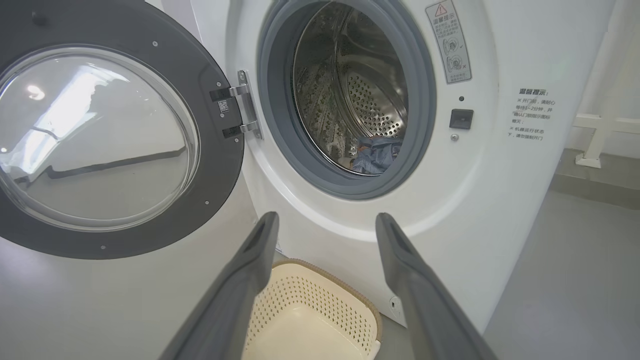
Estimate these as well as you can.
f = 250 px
What is the distance between the camera and the surface at column 61, row 307? Use a full sentence.
=> From where the picture was taken, the surface at column 61, row 307 is about 27.2in away.
Tell me the distance from the viewpoint to the surface at column 588, row 314. Use a full sentence.
=> In camera coordinates, the surface at column 588, row 314 has a depth of 20.0in.
For this image, determine the depth of the surface at column 443, row 318. Use a full sentence.
=> The distance from the camera to the surface at column 443, row 318 comes out to 2.4in.
How far are the surface at column 411, row 290 and the surface at column 224, row 135 from each other? Use a full sentence.
=> Taking depth into account, the surface at column 411, row 290 and the surface at column 224, row 135 are 19.8in apart.
